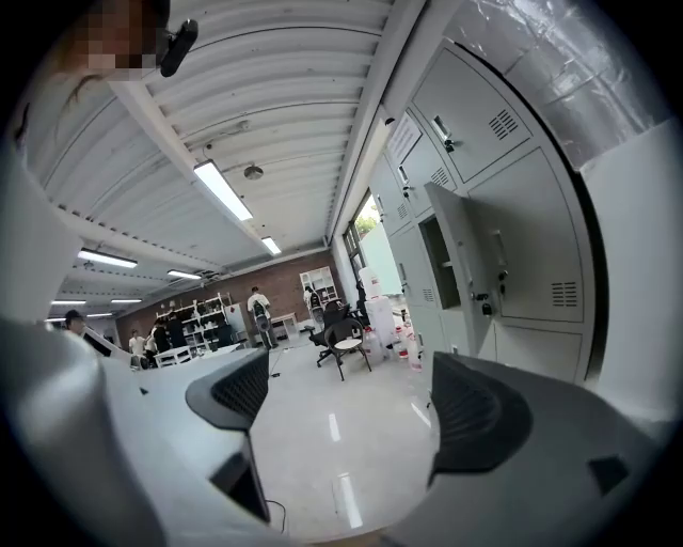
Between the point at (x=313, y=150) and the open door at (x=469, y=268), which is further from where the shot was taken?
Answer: The point at (x=313, y=150) is the more distant one.
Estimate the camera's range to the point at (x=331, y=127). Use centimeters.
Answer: It's 145.0 centimeters away.
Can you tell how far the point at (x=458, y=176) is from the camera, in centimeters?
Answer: Looks like 41.7 centimeters.
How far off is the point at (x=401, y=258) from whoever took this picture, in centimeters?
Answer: The camera is 91.2 centimeters from the point at (x=401, y=258).
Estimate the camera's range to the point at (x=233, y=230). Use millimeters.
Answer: It's about 2880 millimeters away.
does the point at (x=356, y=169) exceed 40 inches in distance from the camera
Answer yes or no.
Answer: Yes.
